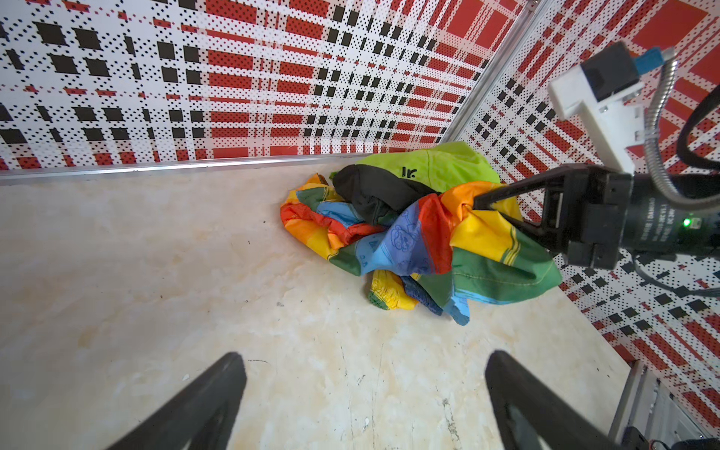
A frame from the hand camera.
Could you estimate how far the spot at pixel (219, 273) is from the camera? Give it in inches. Return JSON. -> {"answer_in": 14.5}
What's the depth to the spot at pixel (202, 369)? Give it in inches. Return JSON. -> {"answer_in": 11.6}
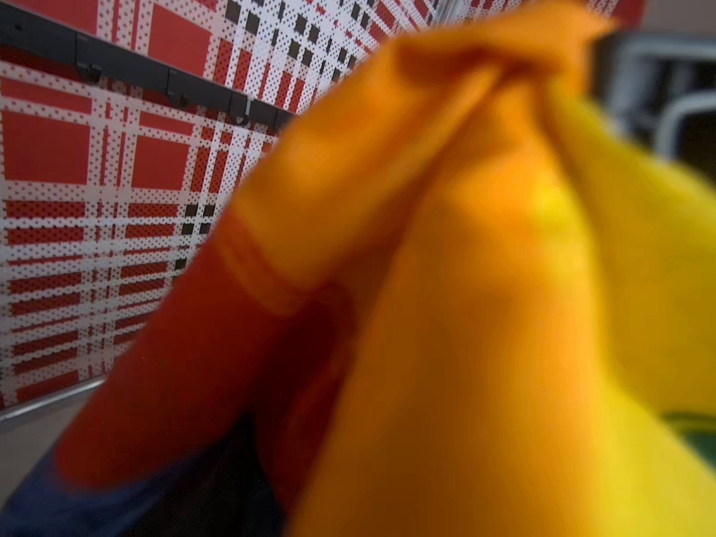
Could you estimate how far the spot at pixel (30, 390) is from the camera? Give it in inches. Return JSON. -> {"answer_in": 18.2}
What's the depth to the spot at pixel (253, 416)? Give it in inches. Return JSON. -> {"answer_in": 2.7}
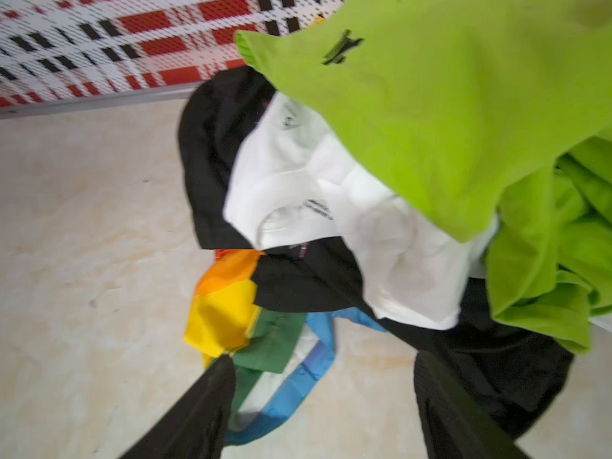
Could you estimate how far the spot at pixel (480, 370) is from the camera? Give it in inches. Return JSON. -> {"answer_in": 7.0}
What's the depth to the spot at pixel (381, 348)? Give it in inches. Return JSON. -> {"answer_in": 9.0}
